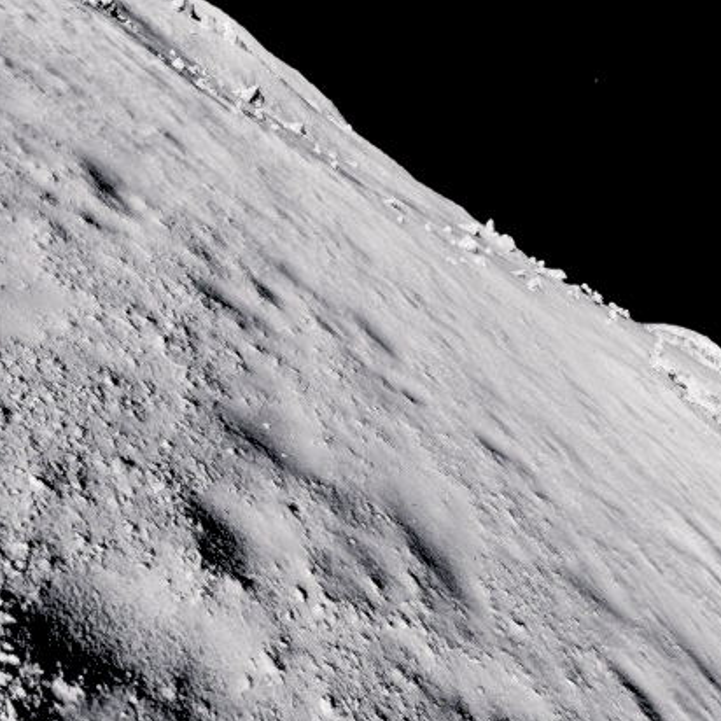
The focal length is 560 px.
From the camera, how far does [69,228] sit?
5651mm

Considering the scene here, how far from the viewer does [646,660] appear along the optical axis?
222 inches

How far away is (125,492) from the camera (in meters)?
3.49

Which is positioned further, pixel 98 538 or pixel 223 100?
pixel 223 100

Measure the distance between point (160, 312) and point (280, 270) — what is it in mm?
3104

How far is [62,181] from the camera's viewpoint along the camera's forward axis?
20.9ft

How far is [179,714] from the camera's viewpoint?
2706mm

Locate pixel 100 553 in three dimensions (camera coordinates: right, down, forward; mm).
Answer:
(-1248, 930, 3095)

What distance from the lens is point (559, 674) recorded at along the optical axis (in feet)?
15.0

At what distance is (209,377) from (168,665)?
2.53 meters

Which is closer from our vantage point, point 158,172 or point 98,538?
point 98,538

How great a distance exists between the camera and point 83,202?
6273 millimetres

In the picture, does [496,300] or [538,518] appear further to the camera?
[496,300]

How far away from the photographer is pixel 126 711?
260 cm

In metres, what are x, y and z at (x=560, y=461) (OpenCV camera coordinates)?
(3.32, 1.62, 8.99)

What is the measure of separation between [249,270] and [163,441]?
3.90 meters

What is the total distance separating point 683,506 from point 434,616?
9015 mm

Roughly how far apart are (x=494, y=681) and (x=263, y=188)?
9.86 m

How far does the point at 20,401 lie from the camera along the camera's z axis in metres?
3.58

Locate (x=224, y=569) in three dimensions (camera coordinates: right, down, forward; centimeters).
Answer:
(-74, 117, 348)

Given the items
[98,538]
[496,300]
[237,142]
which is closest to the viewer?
[98,538]

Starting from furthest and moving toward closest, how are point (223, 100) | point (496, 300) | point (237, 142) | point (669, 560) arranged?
point (223, 100) > point (496, 300) > point (237, 142) > point (669, 560)

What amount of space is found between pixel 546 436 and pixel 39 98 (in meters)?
9.19
